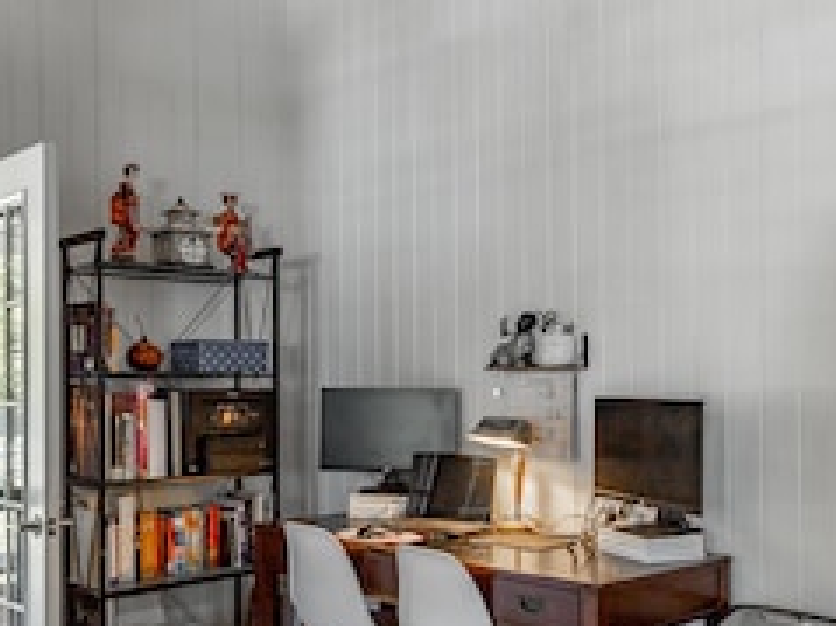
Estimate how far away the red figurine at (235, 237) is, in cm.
429.7
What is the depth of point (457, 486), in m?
3.84
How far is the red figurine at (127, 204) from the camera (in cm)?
398.0
